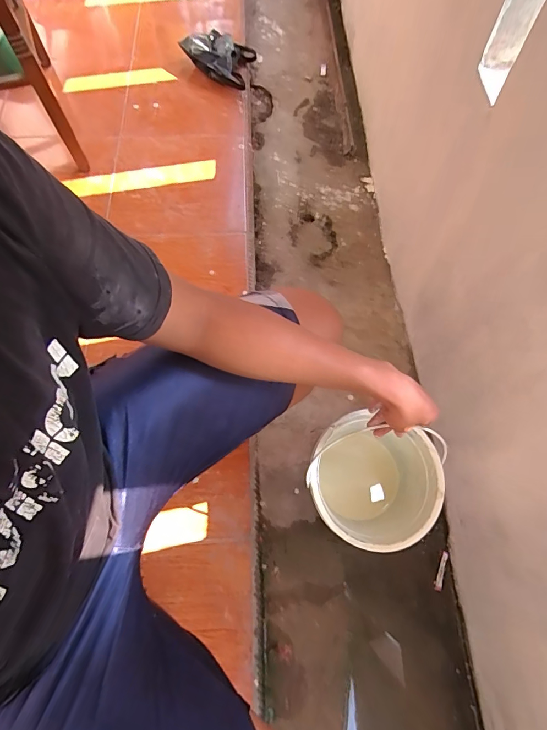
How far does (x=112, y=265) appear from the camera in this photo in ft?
1.107

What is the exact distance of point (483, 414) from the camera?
68.8 centimetres

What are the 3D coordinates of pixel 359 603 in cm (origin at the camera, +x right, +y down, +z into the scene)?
(17.1, 47.4, 79.0)

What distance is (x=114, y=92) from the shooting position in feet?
4.073

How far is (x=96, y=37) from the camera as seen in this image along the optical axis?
1.406 meters

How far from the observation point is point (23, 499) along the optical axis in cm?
29.2

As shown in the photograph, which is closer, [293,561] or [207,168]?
[293,561]

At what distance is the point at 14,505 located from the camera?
284mm

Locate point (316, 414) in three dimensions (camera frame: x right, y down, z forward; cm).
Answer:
(9.8, 11.2, 90.3)

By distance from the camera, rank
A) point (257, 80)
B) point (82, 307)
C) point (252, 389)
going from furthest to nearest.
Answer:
point (257, 80) > point (252, 389) > point (82, 307)

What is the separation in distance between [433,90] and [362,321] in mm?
703

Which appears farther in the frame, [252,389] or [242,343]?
[252,389]

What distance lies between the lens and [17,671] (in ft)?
1.199

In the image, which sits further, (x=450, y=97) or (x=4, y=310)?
(x=450, y=97)

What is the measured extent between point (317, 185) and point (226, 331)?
929 millimetres

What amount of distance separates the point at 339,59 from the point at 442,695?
171.7 cm

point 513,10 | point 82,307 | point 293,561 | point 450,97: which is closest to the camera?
point 82,307

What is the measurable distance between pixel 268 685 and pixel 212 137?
1.343 metres

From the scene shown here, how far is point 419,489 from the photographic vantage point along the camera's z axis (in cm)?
79.7

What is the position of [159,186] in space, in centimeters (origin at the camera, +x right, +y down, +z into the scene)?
(-32.0, -50.1, 111.7)

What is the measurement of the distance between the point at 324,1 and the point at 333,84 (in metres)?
0.352

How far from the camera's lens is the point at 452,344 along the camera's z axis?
0.806m

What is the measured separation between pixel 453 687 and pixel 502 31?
3.679 feet
